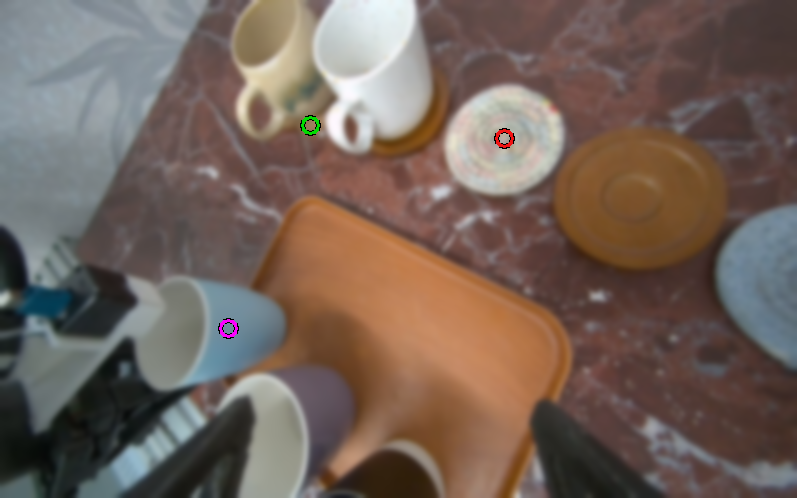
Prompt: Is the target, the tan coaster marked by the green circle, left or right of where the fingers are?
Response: Easy: left.

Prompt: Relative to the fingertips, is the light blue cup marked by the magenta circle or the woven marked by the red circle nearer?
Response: The nearer one: the light blue cup.

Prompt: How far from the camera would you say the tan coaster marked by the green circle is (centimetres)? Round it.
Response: That's 35 centimetres.

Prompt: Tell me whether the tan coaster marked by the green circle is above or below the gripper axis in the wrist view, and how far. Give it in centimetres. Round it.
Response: Go 6 centimetres up.

